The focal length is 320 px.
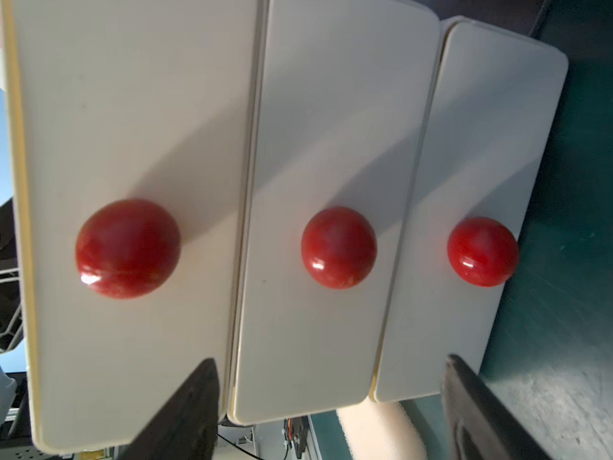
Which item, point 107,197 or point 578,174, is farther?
point 578,174

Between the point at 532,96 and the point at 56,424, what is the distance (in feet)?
0.794

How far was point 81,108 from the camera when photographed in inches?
4.17

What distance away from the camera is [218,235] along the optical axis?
5.17 inches

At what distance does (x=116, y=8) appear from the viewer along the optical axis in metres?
0.098

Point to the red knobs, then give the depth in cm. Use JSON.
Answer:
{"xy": [338, 252], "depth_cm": 12.6}

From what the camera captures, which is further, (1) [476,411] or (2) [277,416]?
(2) [277,416]

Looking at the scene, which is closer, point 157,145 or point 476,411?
point 476,411

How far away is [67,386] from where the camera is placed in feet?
0.452

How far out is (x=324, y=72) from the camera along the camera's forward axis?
118 mm

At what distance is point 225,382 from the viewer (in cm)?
8.8

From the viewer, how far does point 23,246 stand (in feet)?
0.385

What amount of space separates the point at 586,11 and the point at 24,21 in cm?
22.6

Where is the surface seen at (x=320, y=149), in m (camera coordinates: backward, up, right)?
(-0.128, 0.031, 0.006)

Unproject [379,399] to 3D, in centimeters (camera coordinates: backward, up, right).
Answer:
(-18.1, -8.4, 4.0)

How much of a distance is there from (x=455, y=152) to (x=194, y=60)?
0.113m

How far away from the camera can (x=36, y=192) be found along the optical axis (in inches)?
4.40

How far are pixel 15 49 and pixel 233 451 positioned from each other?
0.831 metres
